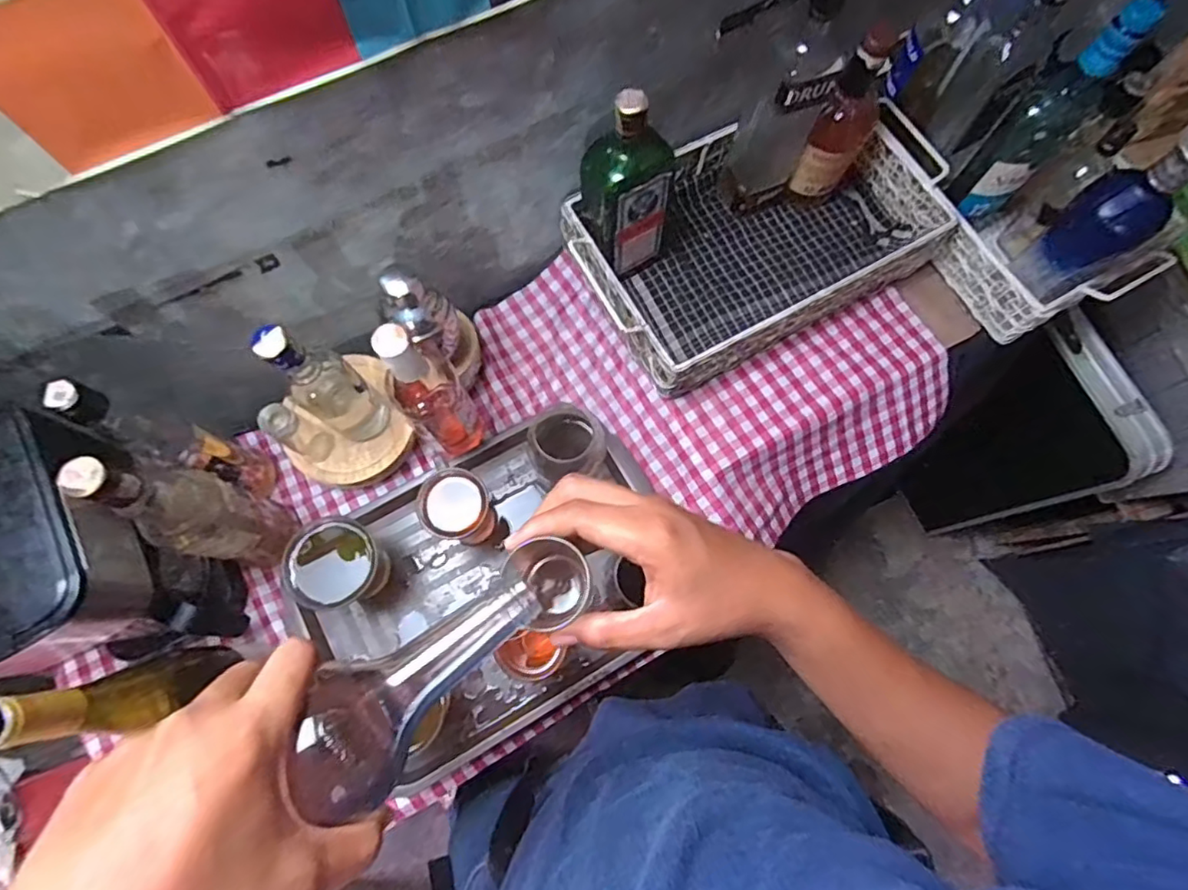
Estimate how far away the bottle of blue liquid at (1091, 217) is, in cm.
63.9
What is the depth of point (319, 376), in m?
0.579
